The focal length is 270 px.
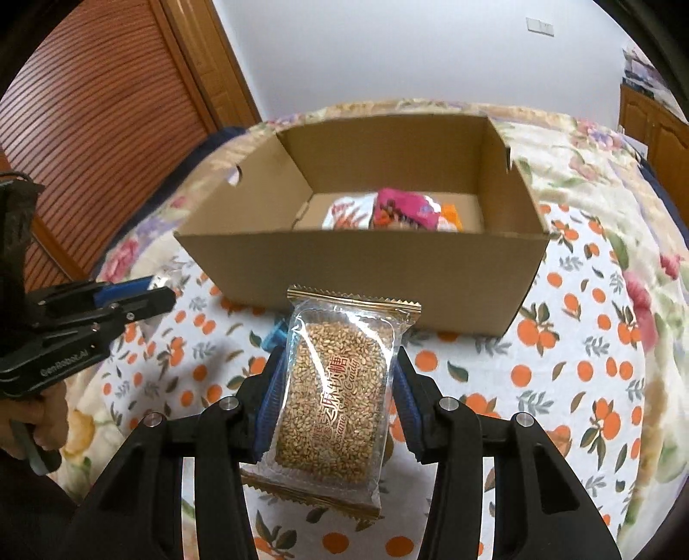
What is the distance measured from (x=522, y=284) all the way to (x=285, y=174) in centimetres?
34.4

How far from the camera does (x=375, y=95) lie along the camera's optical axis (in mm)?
1365

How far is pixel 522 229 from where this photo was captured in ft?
0.505

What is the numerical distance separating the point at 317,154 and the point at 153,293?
31.4 cm

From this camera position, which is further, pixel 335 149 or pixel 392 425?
pixel 335 149

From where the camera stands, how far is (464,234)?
13.1 centimetres

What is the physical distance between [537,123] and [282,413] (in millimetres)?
923

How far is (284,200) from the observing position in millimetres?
370

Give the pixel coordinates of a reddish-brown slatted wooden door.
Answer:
(99,86)

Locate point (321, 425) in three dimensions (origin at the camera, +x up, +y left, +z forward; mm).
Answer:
(-58, 7, 99)

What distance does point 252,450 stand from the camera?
6.3 centimetres

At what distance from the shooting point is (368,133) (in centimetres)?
31.9

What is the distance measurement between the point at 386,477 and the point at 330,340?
0.138m

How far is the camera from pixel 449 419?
6.9 centimetres

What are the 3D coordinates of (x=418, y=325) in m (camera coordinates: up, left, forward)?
(-0.036, -0.073, 0.228)

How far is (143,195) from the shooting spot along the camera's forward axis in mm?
620

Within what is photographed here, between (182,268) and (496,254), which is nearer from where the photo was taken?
(496,254)

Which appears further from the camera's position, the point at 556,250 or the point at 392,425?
the point at 556,250
